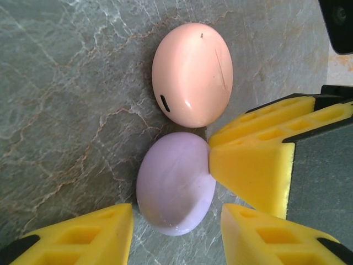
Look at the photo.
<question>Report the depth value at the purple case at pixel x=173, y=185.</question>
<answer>The depth is 9.2 cm.</answer>
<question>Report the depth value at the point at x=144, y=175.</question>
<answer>The depth is 9.1 cm.</answer>
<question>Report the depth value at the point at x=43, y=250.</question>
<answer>The depth is 5.6 cm.</answer>
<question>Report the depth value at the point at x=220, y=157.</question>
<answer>The depth is 10.4 cm.</answer>
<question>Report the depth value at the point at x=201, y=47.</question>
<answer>The depth is 9.5 cm.</answer>
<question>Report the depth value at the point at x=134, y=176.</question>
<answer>The depth is 10.0 cm.</answer>
